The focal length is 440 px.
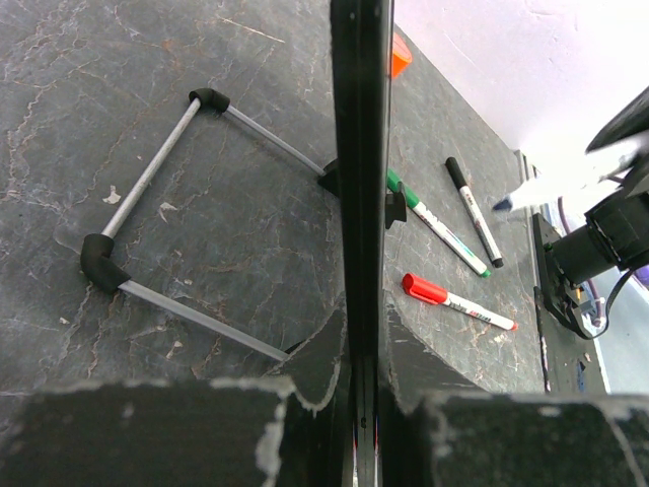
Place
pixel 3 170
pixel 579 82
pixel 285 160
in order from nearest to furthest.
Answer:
pixel 3 170 < pixel 285 160 < pixel 579 82

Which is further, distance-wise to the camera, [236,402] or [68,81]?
[68,81]

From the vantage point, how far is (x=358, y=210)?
0.207 ft

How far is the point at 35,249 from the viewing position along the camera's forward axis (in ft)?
0.594

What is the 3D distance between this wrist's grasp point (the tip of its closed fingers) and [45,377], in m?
0.114

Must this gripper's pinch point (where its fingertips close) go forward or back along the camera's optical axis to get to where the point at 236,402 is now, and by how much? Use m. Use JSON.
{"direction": "back", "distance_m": 0.112}

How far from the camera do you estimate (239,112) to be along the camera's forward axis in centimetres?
30.7

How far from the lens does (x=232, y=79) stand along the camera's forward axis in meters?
0.322

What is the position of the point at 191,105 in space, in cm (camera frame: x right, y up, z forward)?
(-8.0, 8.4, 27.7)

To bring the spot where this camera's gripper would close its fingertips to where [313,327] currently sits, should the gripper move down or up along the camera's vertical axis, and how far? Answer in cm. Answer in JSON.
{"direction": "down", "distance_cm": 2.8}

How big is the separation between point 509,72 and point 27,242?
0.729m

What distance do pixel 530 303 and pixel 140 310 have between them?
0.396 meters

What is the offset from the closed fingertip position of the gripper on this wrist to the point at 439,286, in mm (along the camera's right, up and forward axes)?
(80, -16, 204)

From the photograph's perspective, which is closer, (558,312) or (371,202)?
(371,202)

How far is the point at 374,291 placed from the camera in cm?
7.7

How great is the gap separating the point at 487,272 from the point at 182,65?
12.10 inches

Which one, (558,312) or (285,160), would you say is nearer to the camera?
(285,160)

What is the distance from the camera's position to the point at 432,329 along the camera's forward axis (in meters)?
0.316

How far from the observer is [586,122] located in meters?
0.714

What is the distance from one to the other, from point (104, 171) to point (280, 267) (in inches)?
3.87

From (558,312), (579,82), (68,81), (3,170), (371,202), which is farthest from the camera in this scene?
(579,82)

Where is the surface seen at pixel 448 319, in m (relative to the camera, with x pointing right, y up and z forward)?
(0.098, -0.059, 0.336)

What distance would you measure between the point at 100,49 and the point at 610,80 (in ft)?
2.408

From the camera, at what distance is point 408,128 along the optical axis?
0.483 metres

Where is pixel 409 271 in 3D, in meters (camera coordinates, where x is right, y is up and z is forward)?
(0.066, -0.022, 0.336)

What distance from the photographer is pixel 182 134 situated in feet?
0.861

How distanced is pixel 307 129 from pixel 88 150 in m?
0.170
